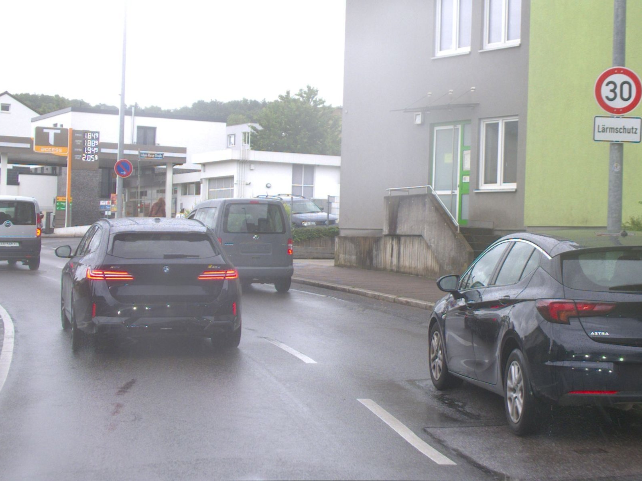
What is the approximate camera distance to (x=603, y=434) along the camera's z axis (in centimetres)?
873

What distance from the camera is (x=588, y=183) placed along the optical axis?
25.3m

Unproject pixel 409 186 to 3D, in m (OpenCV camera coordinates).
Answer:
(2.19, -1.34, 34.14)

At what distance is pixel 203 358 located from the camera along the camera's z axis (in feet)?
48.2

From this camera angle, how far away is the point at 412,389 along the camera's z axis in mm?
12477

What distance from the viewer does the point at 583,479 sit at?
8715 millimetres

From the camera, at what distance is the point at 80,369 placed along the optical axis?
46.5 ft

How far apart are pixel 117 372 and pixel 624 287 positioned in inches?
256

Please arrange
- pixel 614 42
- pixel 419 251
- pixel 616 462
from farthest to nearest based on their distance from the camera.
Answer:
pixel 419 251, pixel 614 42, pixel 616 462

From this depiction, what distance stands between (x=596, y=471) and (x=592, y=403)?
1.46 feet

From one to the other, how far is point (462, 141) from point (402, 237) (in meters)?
2.68

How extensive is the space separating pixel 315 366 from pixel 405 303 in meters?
9.30

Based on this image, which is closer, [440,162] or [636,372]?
[636,372]

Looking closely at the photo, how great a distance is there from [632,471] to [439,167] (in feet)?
81.0

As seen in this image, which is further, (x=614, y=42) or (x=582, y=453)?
(x=614, y=42)

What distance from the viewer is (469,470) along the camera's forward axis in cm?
863

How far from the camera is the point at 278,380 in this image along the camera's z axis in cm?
1446

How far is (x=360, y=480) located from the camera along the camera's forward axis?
825 centimetres

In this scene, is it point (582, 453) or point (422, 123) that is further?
point (422, 123)

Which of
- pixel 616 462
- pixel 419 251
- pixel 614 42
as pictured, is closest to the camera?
pixel 616 462

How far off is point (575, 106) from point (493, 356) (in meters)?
17.4

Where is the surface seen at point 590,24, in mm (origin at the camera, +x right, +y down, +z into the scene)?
(4982, -3981, 25414)

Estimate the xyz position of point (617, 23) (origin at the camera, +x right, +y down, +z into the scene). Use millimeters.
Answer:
(5359, -3902, 24793)
